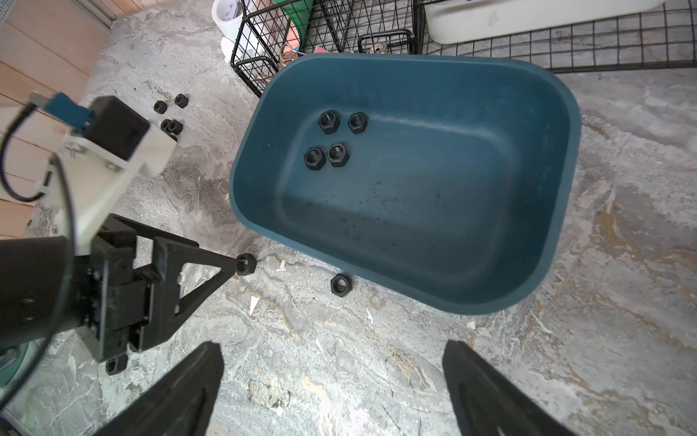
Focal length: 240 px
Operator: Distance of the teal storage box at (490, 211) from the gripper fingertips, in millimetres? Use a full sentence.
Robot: The straight-line distance between the gripper tips and the teal storage box at (490, 211) is 182 millimeters.
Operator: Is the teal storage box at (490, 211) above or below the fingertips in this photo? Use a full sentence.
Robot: In the photo, the teal storage box at (490, 211) is above the fingertips.
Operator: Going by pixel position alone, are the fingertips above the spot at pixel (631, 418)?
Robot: Yes.
